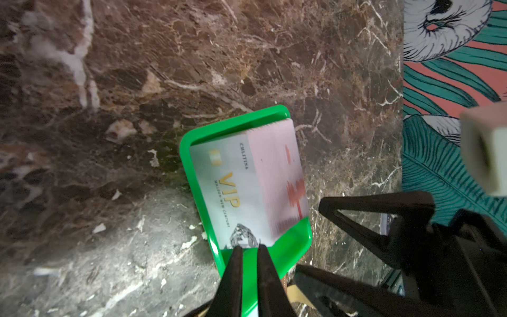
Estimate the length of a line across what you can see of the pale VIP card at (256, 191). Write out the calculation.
Physical size ≈ 8.5 cm
Endpoints: (240, 133), (271, 245)
Size in pixels = √((271 − 240)² + (245 − 133)²) = 116 px
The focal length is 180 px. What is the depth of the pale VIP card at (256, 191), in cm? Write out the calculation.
Distance = focal length × physical size ÷ size in pixels = 180 × 8.5 ÷ 116 = 13.2 cm
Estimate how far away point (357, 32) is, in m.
0.306
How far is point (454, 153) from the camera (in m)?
0.453
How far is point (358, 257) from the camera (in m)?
0.333
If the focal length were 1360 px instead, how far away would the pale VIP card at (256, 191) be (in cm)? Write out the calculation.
Distance = focal length × physical size ÷ size in pixels = 1360 × 8.5 ÷ 116 = 99.7 cm
